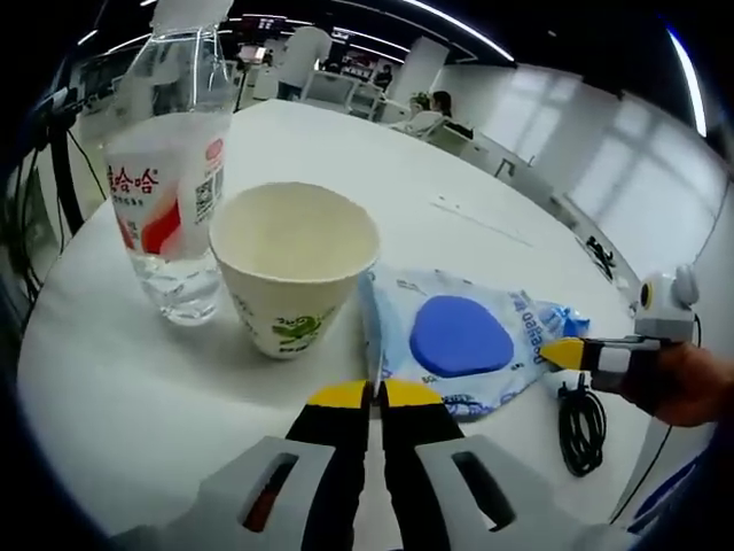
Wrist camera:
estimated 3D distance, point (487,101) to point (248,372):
5.101 m
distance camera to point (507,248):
0.394 m
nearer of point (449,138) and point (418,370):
Point (418,370)
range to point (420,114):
1.952 m
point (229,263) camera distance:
0.068 m
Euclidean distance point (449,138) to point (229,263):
3.415 m
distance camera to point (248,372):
0.118 m
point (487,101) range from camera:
3.331 m
